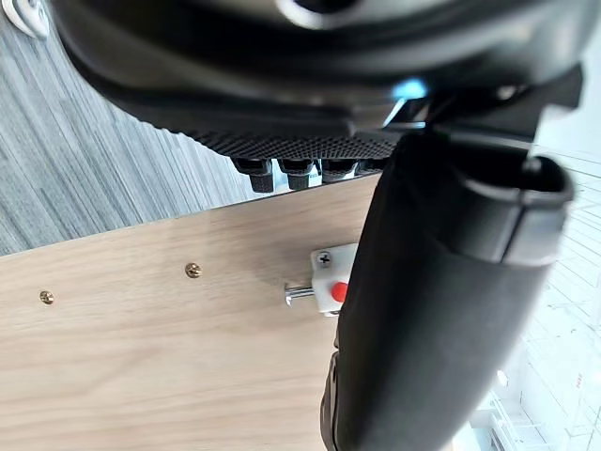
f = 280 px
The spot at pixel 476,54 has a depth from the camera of forty-one millimetres.
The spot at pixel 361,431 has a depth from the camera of sixty-four millimetres.
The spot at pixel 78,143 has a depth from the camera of nine hundred thirty-one millimetres.
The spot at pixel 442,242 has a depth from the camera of forty-five millimetres.
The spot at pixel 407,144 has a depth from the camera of fifty-three millimetres.
